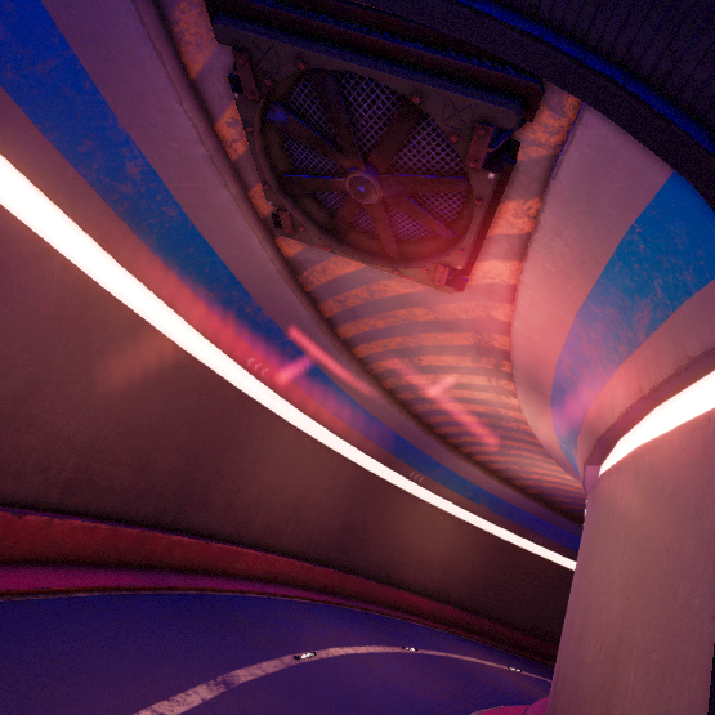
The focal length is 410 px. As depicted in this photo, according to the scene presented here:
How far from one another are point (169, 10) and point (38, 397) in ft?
31.9

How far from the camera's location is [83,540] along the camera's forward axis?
1309 cm

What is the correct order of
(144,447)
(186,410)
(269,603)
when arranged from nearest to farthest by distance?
(144,447) < (186,410) < (269,603)

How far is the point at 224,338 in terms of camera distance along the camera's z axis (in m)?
16.7

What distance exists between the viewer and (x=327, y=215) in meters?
11.6

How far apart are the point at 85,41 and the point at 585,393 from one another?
1330cm

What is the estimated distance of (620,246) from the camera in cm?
714

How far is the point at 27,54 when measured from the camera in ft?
27.9

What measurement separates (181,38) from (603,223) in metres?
8.93

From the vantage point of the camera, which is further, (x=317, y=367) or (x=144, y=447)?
(x=317, y=367)

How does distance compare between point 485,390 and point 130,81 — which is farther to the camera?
point 485,390

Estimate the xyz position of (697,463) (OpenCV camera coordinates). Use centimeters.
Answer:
(489, 152, 560)

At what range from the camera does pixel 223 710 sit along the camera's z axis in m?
8.39

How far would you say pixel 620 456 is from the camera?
32.5 ft

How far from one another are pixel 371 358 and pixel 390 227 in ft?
32.9

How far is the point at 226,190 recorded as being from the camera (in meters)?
11.6

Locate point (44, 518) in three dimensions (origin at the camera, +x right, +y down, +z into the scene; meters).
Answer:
(-8.77, 4.56, 11.86)

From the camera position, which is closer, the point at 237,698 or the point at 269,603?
the point at 237,698

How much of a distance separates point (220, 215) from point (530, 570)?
36932mm

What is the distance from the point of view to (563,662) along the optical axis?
28.9ft

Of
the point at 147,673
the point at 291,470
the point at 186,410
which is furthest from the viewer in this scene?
the point at 291,470

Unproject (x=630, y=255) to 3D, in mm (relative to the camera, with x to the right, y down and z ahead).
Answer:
(4778, -1763, 7049)

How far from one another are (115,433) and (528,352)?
44.4 feet
